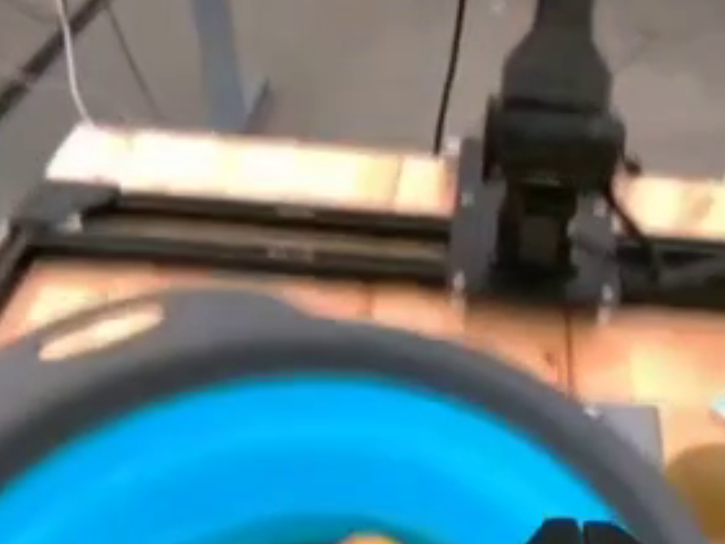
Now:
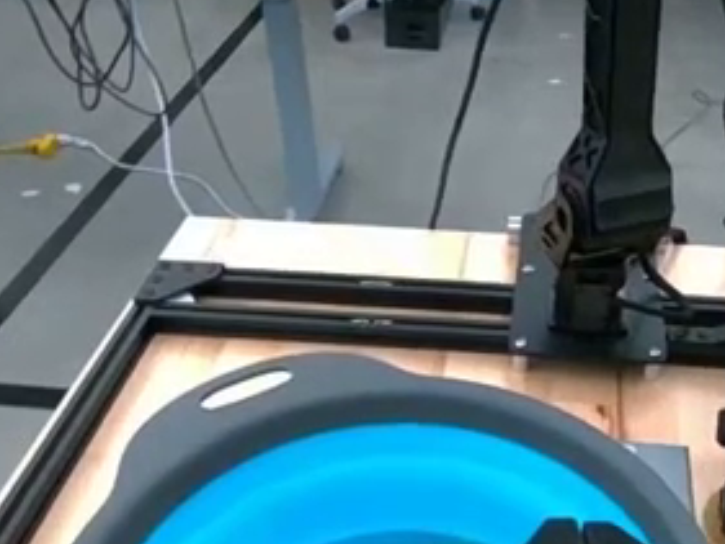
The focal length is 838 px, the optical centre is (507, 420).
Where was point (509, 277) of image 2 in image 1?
[446, 207]
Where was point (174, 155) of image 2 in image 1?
[77, 70]
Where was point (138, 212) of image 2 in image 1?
[37, 132]
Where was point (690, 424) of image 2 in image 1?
[648, 376]
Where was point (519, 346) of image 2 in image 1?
[457, 286]
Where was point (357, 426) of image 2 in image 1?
[253, 383]
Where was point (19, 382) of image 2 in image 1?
out of view
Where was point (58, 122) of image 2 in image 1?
out of view
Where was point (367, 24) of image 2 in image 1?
out of view
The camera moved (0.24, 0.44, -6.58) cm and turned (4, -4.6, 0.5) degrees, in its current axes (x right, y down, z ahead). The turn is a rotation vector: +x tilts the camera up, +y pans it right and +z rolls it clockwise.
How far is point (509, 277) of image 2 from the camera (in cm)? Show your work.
Match in image 1: (446, 207)
Lens distortion: small
With the camera's turn undone = (446, 207) rotated by (-4, 4.6, -0.5) degrees = (512, 269)
Parallax in y = 269 - 277 = -8 px, too small to triangulate
Depth: about 76.0 cm
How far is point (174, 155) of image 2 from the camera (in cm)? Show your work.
Match in image 1: (77, 70)
Lens distortion: small
With the camera's turn undone = (77, 70) rotated by (-4, 4.6, -0.5) degrees = (166, 151)
Parallax in x = 166 - 174 = -8 px, too small to triangulate
Depth: about 265.5 cm
